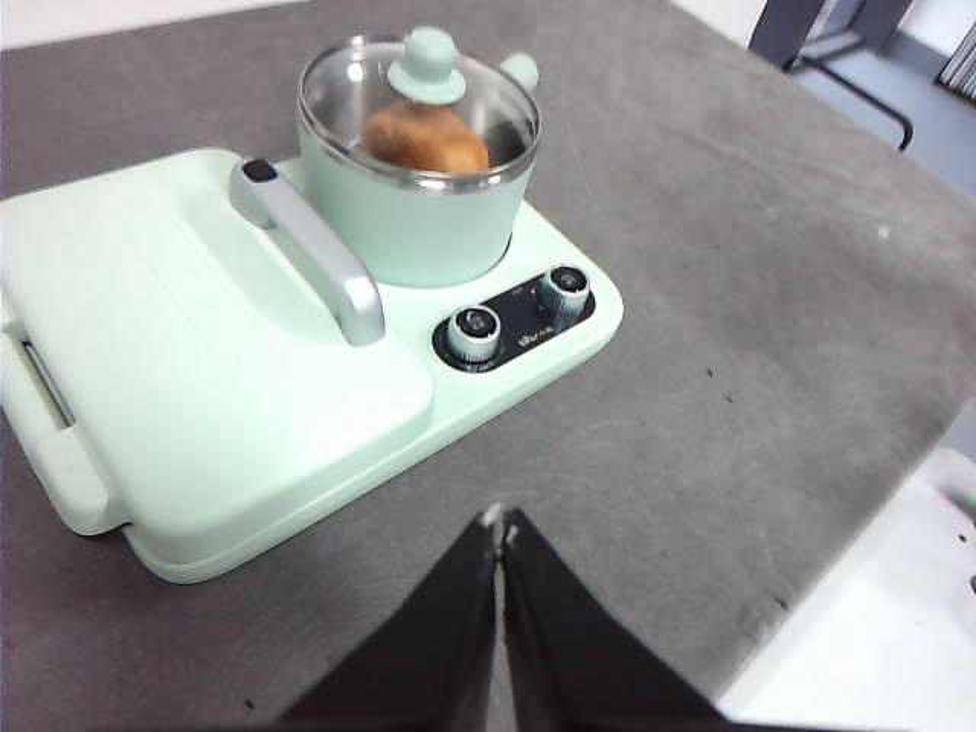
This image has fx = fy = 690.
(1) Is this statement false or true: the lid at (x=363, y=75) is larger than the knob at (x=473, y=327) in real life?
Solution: True
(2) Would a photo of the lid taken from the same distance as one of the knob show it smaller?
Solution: No
